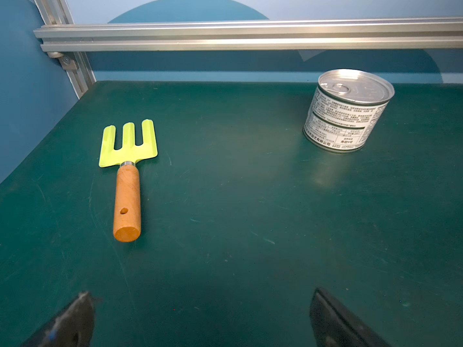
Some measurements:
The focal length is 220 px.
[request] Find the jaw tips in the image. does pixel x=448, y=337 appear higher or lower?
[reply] lower
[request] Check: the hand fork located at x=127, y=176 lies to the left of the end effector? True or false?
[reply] true
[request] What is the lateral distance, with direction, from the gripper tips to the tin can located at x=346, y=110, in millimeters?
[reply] right by 146 millimeters
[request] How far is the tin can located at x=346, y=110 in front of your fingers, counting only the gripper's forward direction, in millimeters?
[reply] about 159 millimeters
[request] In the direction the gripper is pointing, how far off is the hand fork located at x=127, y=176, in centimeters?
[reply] about 12.9 centimeters
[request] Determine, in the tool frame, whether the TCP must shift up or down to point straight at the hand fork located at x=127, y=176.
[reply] down
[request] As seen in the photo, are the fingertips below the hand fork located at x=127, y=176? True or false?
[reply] true
